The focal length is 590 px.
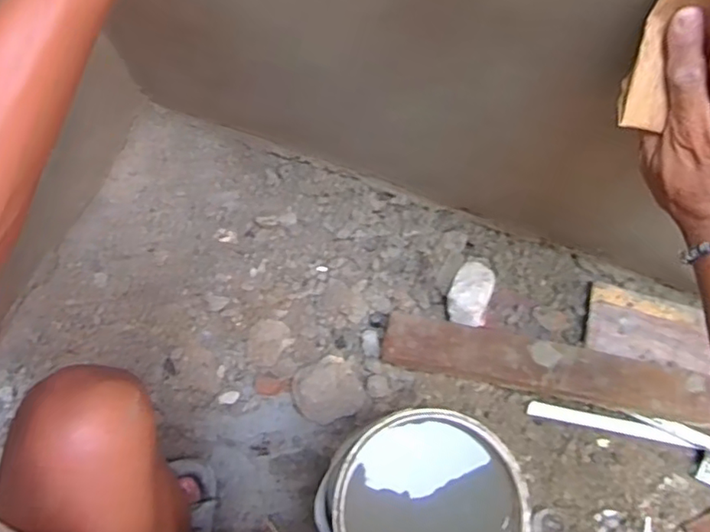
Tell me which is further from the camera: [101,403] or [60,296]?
[60,296]

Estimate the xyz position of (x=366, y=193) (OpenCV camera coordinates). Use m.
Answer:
(0.014, -0.096, 0.789)

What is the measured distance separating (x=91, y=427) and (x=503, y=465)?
0.378 metres

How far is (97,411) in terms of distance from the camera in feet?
1.279

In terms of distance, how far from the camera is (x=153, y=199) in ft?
2.613

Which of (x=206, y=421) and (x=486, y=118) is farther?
(x=206, y=421)

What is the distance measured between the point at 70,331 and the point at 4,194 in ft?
1.621

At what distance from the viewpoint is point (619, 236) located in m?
0.754

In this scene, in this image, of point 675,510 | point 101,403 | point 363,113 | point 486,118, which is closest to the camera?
point 101,403

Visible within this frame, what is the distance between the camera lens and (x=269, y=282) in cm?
76.4

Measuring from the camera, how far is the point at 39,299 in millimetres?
752

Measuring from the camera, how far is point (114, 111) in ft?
2.351

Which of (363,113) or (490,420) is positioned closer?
(363,113)

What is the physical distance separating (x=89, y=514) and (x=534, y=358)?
0.515 meters

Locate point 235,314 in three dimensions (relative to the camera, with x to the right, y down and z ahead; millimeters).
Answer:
(-155, 63, 757)

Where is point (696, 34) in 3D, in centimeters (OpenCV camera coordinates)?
(20.5, -14.0, 37.6)

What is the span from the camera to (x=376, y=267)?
771 millimetres

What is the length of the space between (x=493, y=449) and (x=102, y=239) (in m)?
0.554

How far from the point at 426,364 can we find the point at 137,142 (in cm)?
47.9

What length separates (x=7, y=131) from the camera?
0.299 metres

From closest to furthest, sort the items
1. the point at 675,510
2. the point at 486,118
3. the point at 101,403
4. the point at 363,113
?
the point at 101,403 < the point at 486,118 < the point at 363,113 < the point at 675,510

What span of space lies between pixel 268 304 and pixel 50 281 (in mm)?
292

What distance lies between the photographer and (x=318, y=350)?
2.498ft
